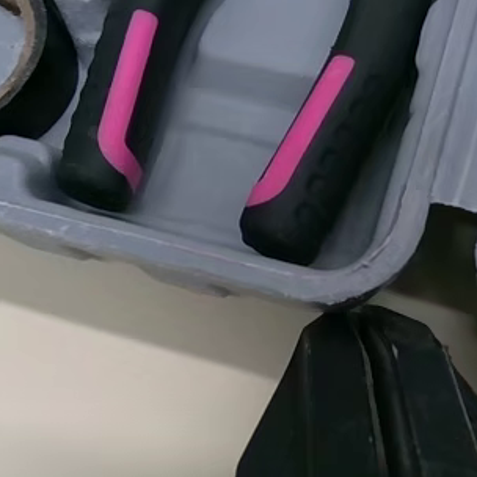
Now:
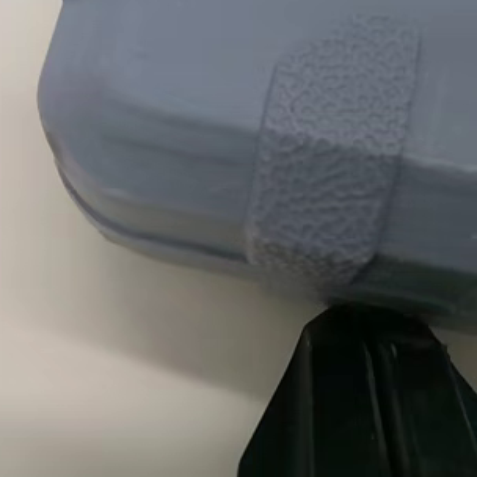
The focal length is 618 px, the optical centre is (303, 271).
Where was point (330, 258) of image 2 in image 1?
moved
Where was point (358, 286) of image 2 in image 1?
moved
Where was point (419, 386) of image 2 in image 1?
on the gripper
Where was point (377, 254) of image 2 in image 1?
moved
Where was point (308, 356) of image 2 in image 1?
on the gripper
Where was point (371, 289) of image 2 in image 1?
moved
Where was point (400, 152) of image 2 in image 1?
out of view
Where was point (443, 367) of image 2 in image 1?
on the gripper
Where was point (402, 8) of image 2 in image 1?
out of view
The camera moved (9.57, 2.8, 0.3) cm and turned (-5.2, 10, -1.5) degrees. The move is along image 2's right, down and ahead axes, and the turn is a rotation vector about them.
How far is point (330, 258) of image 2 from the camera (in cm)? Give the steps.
Same point in image 1: it moved, so can't triangulate
Depth ≈ 6.3 cm
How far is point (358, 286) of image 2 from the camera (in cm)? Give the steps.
Same point in image 1: it moved, so can't triangulate
Depth ≈ 7.3 cm
